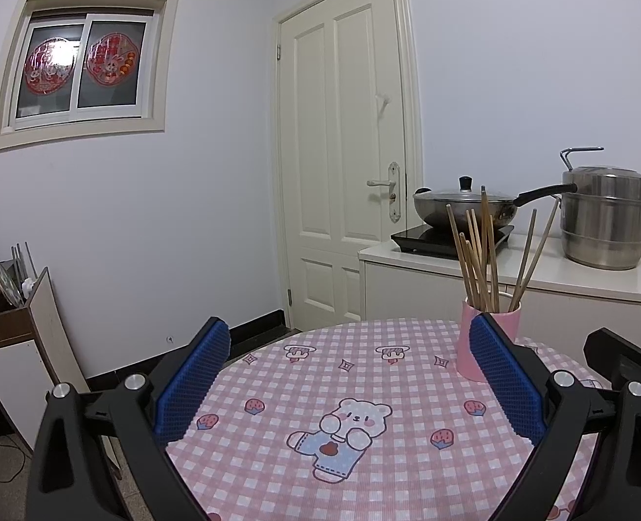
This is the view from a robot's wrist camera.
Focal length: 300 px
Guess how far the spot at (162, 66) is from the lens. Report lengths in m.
1.18 meters.

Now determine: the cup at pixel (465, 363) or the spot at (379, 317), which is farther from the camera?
The spot at (379, 317).

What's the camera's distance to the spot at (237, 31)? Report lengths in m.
1.38 meters.

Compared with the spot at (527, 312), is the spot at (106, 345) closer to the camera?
No.

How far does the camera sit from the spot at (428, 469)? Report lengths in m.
0.23 meters.

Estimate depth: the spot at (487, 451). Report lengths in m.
0.23 meters.

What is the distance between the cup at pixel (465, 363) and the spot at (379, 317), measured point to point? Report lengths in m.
0.44 meters.

